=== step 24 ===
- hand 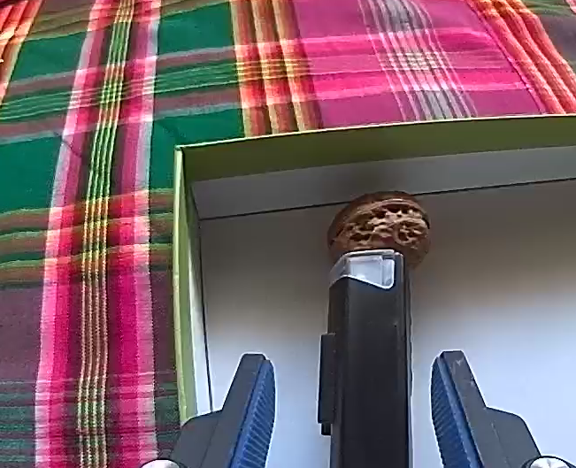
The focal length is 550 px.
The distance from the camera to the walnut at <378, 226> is 149 mm.
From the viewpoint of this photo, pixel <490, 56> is 233 mm away.
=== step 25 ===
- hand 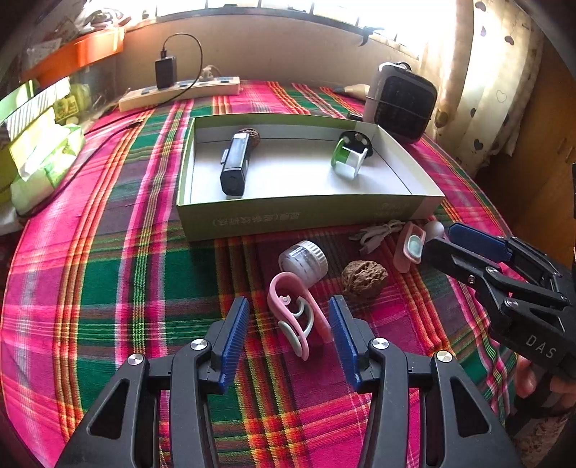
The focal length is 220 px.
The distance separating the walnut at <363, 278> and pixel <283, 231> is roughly 71 mm.
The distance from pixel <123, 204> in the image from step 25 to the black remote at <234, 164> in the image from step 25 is 112 mm.
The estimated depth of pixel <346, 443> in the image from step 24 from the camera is 115 mm.
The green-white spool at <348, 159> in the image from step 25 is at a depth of 210 mm.
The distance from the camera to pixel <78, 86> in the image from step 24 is 225 mm.
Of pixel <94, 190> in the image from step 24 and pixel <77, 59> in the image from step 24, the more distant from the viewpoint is pixel <77, 59> in the image from step 24.
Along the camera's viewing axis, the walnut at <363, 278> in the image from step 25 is 125 mm out.
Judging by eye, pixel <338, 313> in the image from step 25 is 95 mm from the camera.
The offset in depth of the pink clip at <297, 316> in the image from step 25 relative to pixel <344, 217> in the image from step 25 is -50 mm.
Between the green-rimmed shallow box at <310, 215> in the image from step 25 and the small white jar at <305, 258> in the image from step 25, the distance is 41 mm.
